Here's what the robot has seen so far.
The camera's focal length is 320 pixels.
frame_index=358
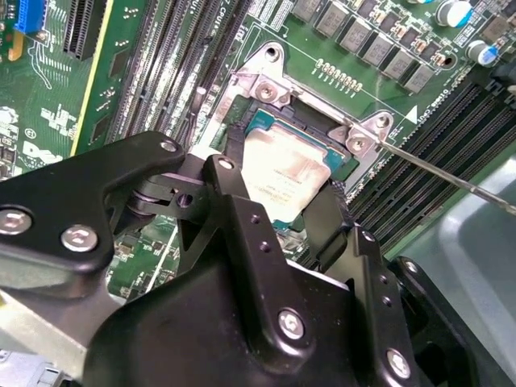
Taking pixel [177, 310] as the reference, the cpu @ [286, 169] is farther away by 3.3 inches.
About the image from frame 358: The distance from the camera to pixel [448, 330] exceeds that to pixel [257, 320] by 1.2 inches.
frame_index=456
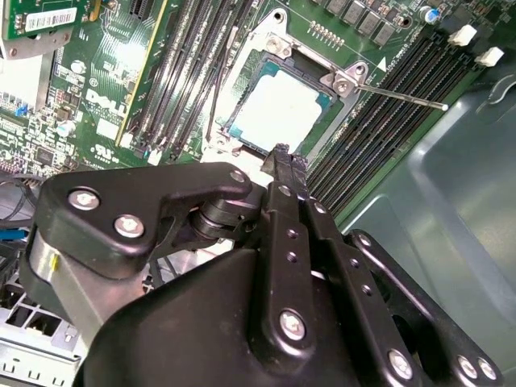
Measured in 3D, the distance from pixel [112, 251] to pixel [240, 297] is 1.1 inches.
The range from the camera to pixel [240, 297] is 2.8 inches.
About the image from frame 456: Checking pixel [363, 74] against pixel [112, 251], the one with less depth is pixel [112, 251].
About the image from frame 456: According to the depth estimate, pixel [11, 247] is 8.8 inches from the camera.
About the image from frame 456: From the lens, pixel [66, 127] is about 8.4 inches away.
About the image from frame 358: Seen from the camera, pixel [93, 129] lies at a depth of 4.9 inches.
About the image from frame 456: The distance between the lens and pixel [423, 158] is 8.1 inches.
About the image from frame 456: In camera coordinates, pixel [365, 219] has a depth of 9.2 inches.
